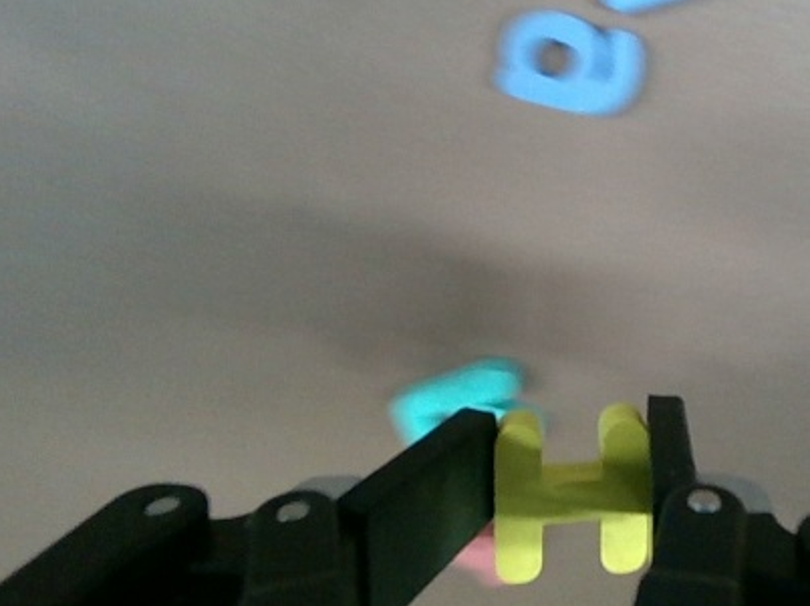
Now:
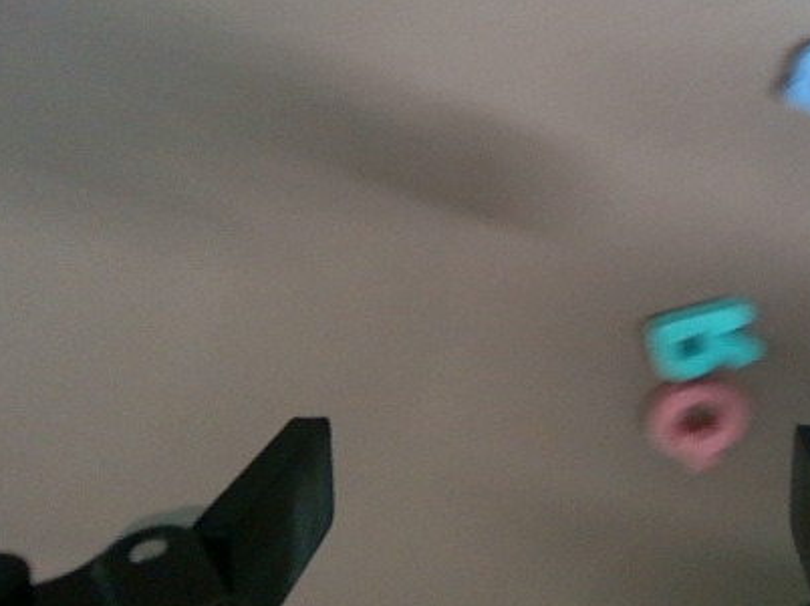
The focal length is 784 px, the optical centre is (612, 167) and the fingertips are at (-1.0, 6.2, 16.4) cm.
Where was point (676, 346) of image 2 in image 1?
[420, 420]
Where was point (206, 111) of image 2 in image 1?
out of view
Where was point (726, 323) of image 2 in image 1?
[482, 395]
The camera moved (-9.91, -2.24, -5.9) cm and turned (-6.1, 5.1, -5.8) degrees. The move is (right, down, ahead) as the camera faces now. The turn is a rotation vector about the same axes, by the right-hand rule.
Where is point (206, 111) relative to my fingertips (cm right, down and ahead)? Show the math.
Match in image 1: out of view, so can't triangulate
Depth by eye ≈ 24.8 cm
Right of the camera ≈ -13.0 cm
Down from the camera ≈ -1.8 cm
Offset = (right, down, depth) − fingertips = (-13.0, -1.8, 24.8) − (-1.0, 6.2, 16.4) = (-12.0, -8.0, 8.4) cm
Would the fingertips close on that exact spot? no
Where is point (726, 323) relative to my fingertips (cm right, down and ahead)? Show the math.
Match in image 1: (482, 395)
Lens distortion: small
Without the rotation = (482, 395) rotated by (6.1, -5.1, 5.8) degrees = (395, 293)
Parallax in x = 395 − 726 = -331 px
Pixels from centre = 395 − 612 = -217 px
Depth = (focal length × move right − pixels from centre × move ahead) ÷ parallax = (784 × (-9.91) − (-217) × (-5.9)) ÷ (-331) = (-7769.44 − 1280.3) ÷ (-331) = -9049.74 ÷ (-331) = 27.3 cm
Right of the camera = (x − centre x) × depth ÷ focal length = (726 − 612) × 27.3 ÷ 784 = 4.0 cm
Down from the camera = (y − centre y) × depth ÷ focal length = (323 − 167) × 27.3 ÷ 784 = 5.4 cm
Offset = (right, down, depth) − fingertips = (4.0, 5.4, 27.3) − (-1.0, 6.2, 16.4) = (5.0, -0.8, 10.9) cm
Would the fingertips close on that exact spot? no
